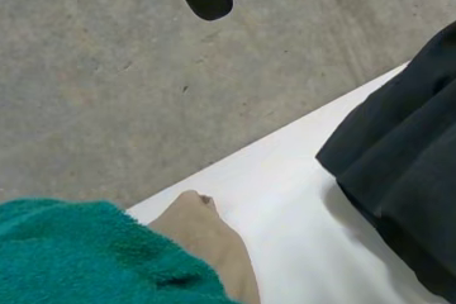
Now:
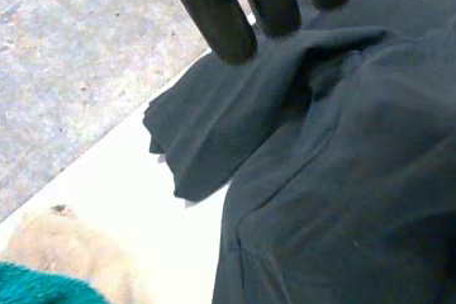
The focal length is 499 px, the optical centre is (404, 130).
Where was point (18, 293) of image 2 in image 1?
[170, 265]
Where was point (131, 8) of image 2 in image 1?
[300, 47]
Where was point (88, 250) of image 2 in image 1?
[220, 243]
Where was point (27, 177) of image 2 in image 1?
[185, 162]
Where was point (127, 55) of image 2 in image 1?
[285, 84]
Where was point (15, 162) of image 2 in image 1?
[181, 148]
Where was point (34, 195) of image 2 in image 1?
[186, 178]
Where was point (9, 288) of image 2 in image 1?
[165, 258]
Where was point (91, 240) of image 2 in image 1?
[224, 235]
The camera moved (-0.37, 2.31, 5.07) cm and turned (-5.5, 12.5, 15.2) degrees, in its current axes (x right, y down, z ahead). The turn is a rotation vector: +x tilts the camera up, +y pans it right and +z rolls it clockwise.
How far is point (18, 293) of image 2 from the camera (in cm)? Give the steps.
Match in image 1: (170, 265)
Lens distortion: too large to triangulate
Depth by eye ≈ 22.9 cm
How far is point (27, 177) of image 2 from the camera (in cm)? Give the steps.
Match in image 1: (185, 162)
Lens distortion: too large to triangulate
Depth by eye ≈ 50.1 cm
